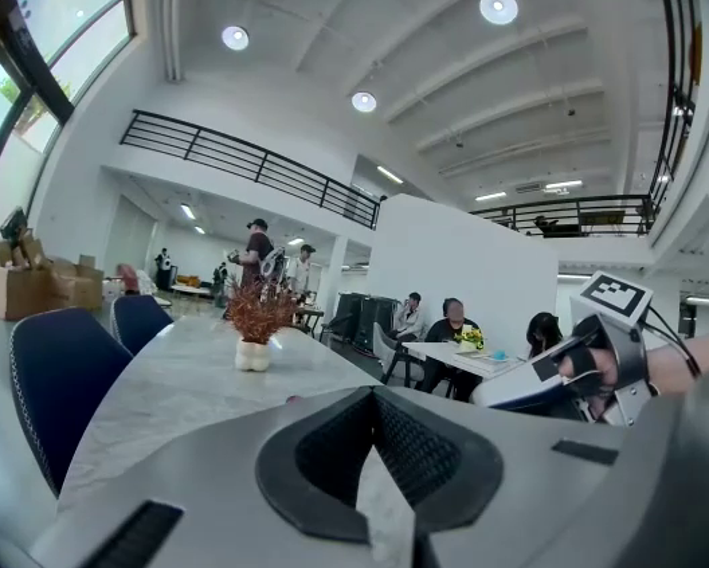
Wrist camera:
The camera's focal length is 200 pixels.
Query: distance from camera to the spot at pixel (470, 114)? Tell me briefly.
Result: It's 390 cm away.
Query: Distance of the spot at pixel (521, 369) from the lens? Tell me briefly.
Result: That's 13 cm.
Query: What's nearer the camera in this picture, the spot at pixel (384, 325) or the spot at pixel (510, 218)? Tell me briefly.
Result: It's the spot at pixel (384, 325).
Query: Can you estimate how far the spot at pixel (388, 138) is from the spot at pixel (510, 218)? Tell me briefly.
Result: I'd say 403 cm.
